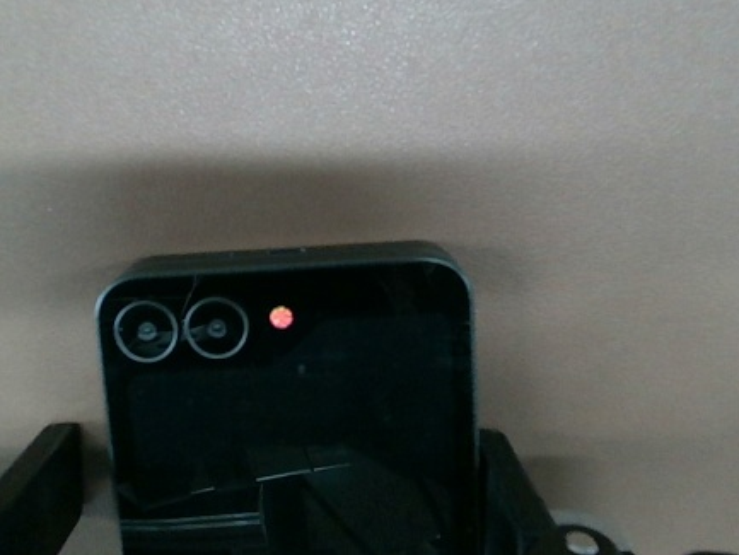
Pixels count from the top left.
the phone @ (289, 417) vert. offset from the tool axis, wrist cam ... 0.9 inches up.
end effector lateral offset to the phone @ (289, 417) ... 0.2 inches right.
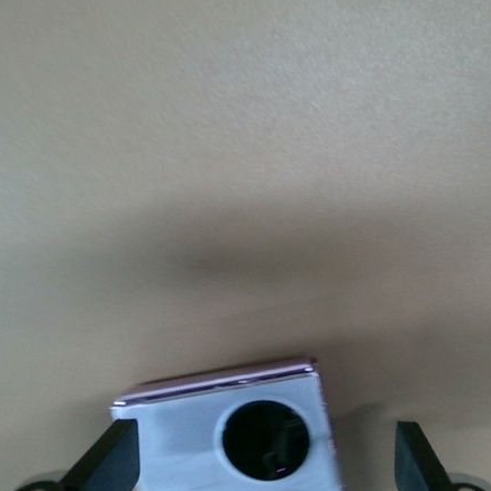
end effector lateral offset to the lavender phone ... 0.5 inches left.
